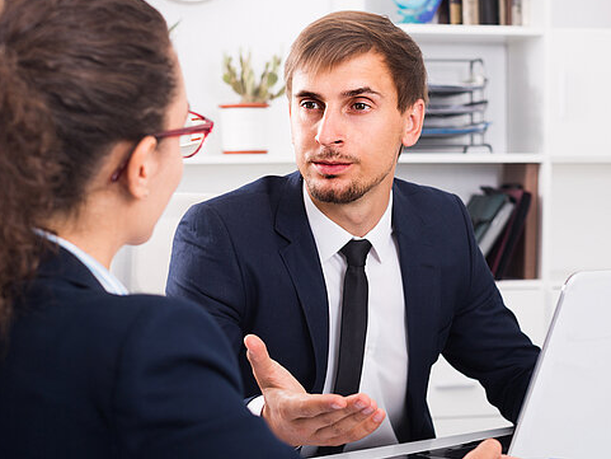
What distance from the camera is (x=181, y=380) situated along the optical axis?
0.75 meters

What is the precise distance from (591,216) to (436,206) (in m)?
1.65

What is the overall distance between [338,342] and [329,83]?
0.48 meters

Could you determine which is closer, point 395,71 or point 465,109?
point 395,71

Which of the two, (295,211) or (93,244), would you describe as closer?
(93,244)

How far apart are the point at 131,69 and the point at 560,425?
61 cm

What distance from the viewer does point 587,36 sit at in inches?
121

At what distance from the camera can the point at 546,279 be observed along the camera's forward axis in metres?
3.05

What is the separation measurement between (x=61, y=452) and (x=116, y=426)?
5cm

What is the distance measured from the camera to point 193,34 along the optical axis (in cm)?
309

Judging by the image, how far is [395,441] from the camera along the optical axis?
1.68 m

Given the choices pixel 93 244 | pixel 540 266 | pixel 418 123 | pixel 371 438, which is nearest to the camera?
pixel 93 244

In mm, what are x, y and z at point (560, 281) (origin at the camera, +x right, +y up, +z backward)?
(789, -161, -3113)

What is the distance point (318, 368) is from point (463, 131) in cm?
156

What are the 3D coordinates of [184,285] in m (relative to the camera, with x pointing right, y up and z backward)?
(-0.20, -0.09, -1.70)

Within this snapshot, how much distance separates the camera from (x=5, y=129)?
785 millimetres

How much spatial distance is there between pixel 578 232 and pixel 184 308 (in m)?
2.79

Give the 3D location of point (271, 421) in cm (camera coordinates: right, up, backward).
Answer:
(-5, -25, -132)

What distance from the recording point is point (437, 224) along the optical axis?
1878 mm

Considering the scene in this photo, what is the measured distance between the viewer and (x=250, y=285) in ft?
5.60

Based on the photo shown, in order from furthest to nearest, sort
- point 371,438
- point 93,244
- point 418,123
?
point 418,123 > point 371,438 > point 93,244

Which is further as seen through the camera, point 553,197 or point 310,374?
point 553,197

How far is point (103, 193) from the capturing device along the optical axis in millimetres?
919
